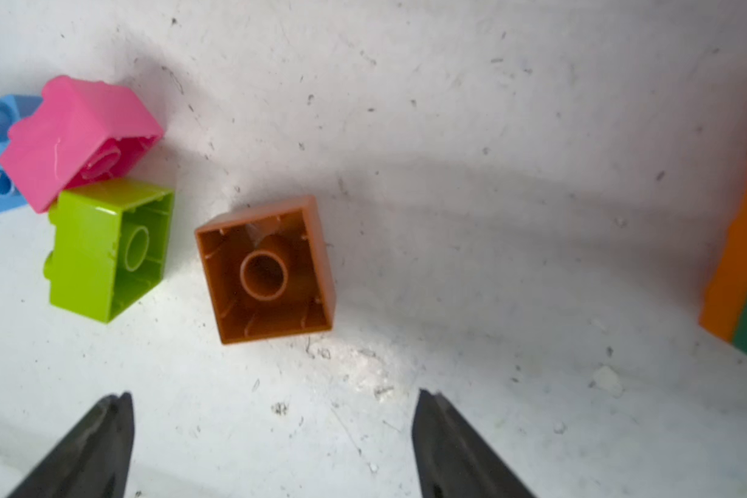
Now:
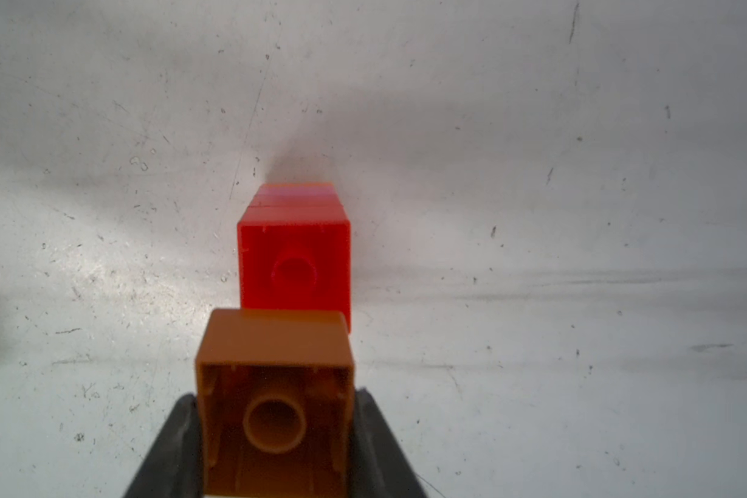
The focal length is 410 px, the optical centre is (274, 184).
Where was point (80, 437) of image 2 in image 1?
[281, 409]
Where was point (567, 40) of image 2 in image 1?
out of view
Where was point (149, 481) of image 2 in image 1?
on the gripper
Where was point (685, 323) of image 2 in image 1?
out of view
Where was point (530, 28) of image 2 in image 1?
out of view
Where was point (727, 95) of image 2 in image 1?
out of view
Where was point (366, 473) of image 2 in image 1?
on the gripper
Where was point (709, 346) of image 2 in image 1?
out of view
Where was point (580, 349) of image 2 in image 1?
out of view
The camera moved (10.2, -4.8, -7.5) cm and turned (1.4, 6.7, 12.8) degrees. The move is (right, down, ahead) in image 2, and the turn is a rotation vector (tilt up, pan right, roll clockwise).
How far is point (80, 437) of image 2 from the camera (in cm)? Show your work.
Match in image 1: (281, 409)
Lens distortion: small, but non-square pixels can throw off triangulation
Depth by eye ≈ 20.8 cm
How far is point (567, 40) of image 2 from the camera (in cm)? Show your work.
Match in image 1: out of view, so can't triangulate
Depth by eye ≈ 16.9 cm
